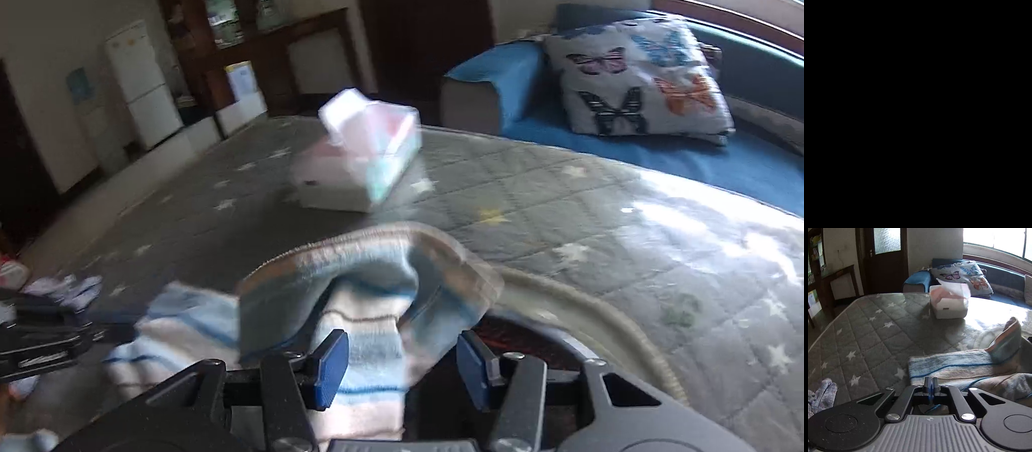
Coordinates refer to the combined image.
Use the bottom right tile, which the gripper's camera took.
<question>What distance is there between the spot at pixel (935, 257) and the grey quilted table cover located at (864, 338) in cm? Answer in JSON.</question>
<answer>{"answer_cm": 175.7}</answer>
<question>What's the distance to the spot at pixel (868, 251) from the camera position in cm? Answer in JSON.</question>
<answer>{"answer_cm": 176.5}</answer>
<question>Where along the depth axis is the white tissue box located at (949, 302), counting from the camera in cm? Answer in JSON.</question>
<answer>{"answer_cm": 30.8}</answer>
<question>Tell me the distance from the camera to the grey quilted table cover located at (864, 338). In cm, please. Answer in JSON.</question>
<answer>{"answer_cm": 29.2}</answer>
